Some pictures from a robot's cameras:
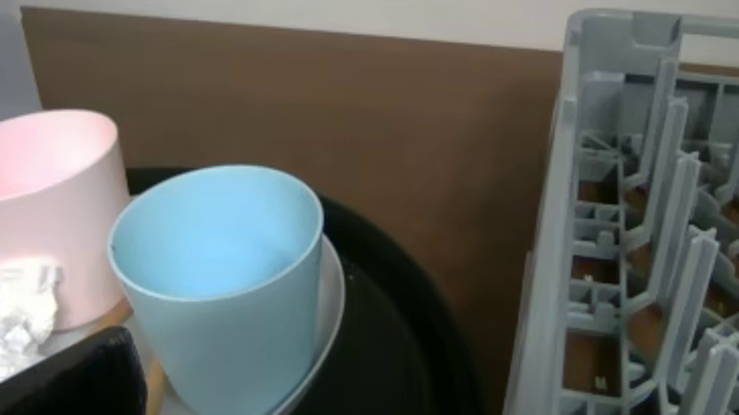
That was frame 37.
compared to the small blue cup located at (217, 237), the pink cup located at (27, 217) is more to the left in this shot.
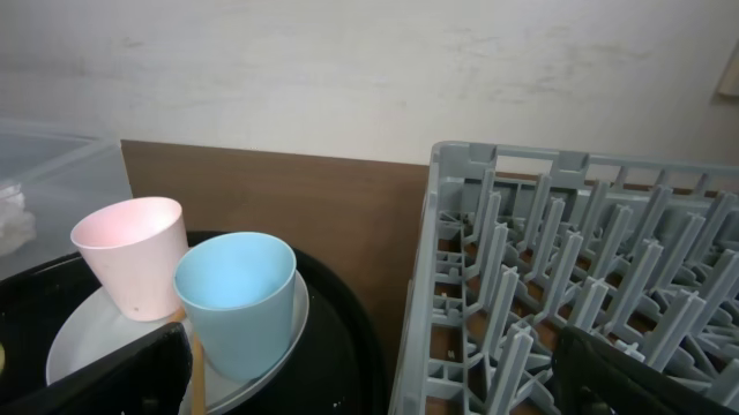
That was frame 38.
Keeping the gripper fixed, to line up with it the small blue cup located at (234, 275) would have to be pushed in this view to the right.
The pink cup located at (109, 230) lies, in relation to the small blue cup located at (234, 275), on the left side of it in the image.
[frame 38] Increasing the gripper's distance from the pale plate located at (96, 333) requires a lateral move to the right.
